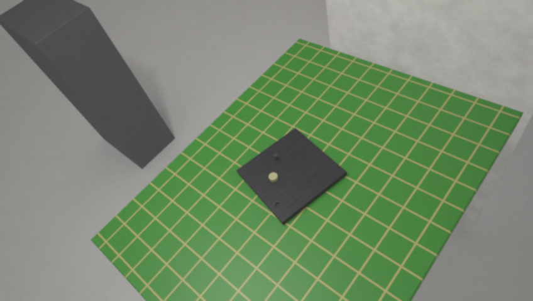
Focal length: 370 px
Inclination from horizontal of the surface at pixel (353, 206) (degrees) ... 0
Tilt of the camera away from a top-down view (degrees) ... 39
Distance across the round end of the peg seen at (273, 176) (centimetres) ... 2
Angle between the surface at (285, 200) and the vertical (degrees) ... 90
